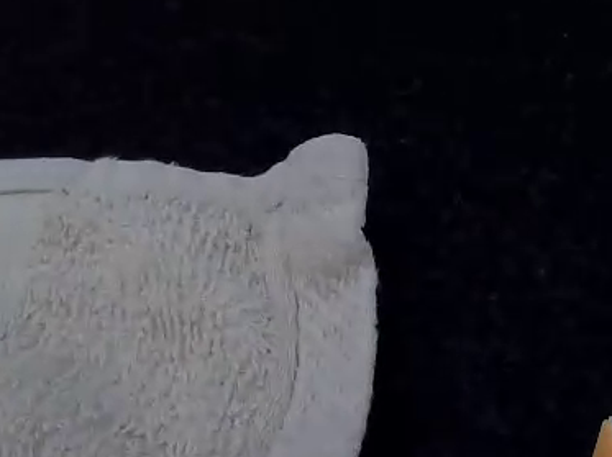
Going straight from the point at (81, 156) to the towel at (137, 356) covers 4.9 cm.
From where the picture was taken, the towel at (137, 356) is about 13.5 cm away.
In this image, the depth of the point at (114, 328) is roughly 13.9 cm.
